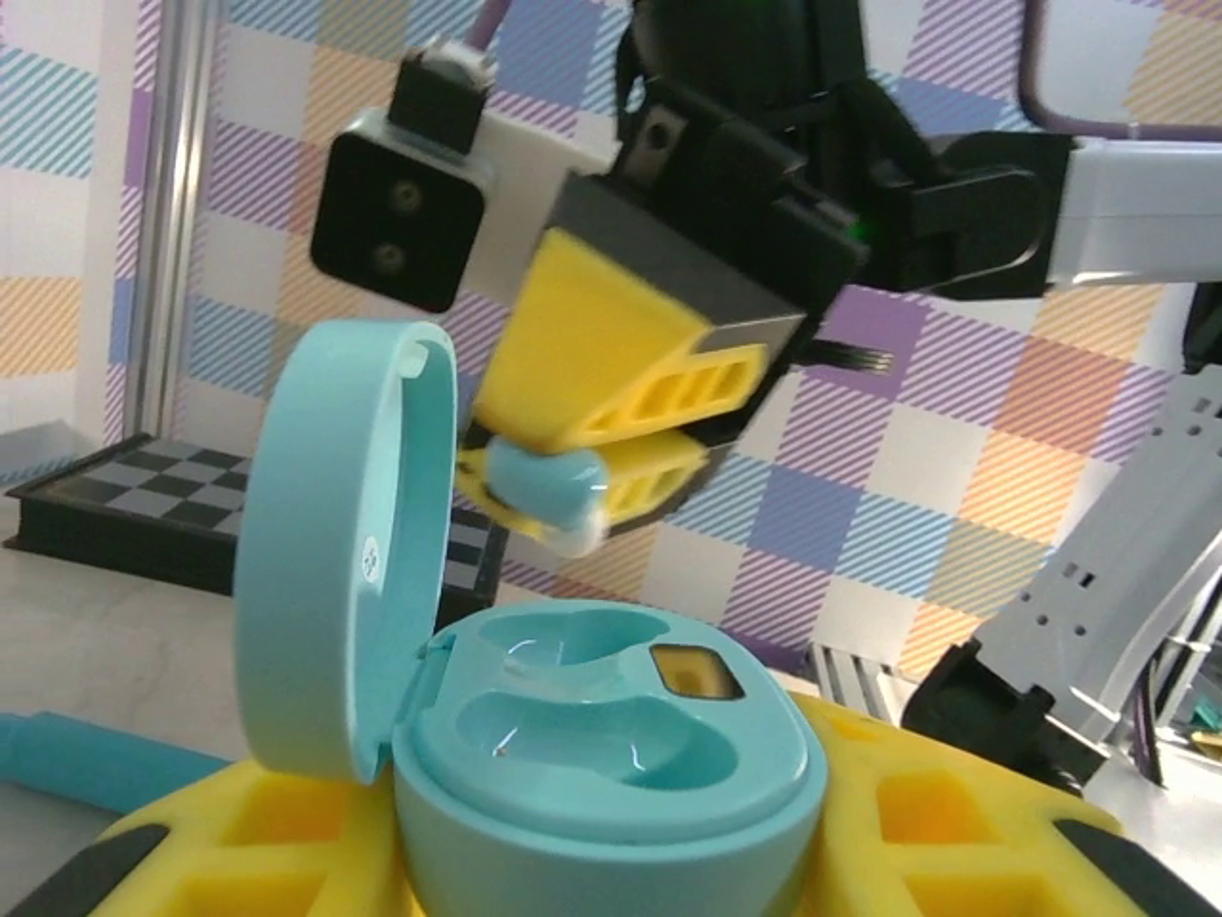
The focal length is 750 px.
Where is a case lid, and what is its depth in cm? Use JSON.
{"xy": [346, 520], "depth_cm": 5.4}
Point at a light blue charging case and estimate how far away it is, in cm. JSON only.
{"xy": [566, 784], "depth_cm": 5.6}
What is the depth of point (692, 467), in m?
0.173
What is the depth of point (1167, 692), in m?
0.666
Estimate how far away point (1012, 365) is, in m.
0.663
